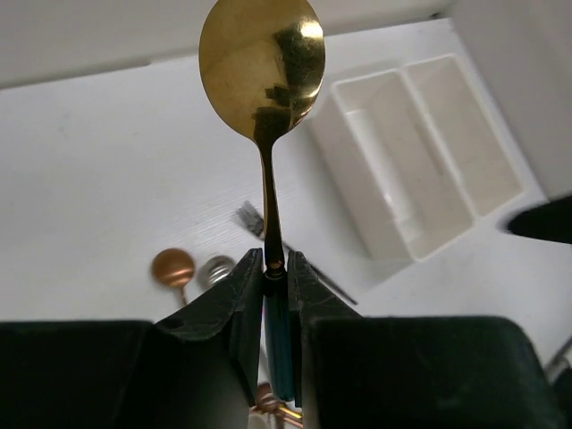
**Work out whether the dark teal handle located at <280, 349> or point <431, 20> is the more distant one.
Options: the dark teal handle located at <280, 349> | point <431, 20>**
point <431, 20>

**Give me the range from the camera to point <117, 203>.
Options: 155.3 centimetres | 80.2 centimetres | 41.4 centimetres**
41.4 centimetres

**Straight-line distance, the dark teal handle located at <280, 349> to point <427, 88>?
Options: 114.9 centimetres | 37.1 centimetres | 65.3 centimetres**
65.3 centimetres

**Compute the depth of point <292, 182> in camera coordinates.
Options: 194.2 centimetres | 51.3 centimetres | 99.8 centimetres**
51.3 centimetres

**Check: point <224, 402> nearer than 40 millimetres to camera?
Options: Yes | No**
No

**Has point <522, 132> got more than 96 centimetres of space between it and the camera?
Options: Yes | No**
No

